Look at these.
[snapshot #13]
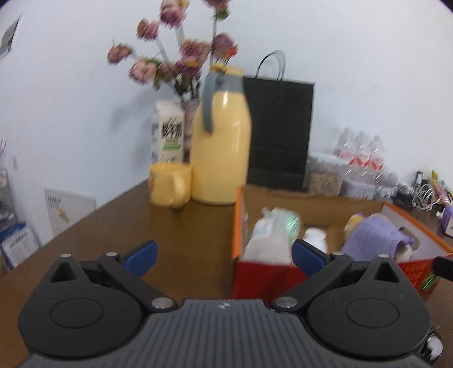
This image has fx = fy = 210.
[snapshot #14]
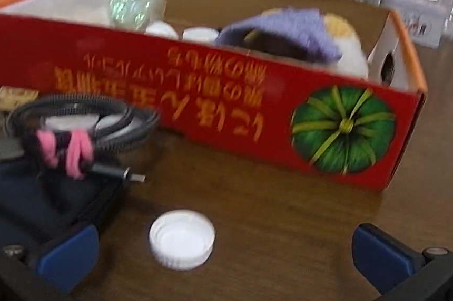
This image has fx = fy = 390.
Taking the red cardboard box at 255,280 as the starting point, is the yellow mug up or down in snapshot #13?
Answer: up
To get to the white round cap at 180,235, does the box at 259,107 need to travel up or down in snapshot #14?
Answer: down
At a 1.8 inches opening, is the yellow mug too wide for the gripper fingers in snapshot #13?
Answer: yes
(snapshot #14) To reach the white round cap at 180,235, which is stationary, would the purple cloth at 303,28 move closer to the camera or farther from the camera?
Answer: closer
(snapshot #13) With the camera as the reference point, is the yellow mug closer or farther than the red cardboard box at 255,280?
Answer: farther
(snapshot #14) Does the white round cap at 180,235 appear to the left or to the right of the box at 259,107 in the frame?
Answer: left
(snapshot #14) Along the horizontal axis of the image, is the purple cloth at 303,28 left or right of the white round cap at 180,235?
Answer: right
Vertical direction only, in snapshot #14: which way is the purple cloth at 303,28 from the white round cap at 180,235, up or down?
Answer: up
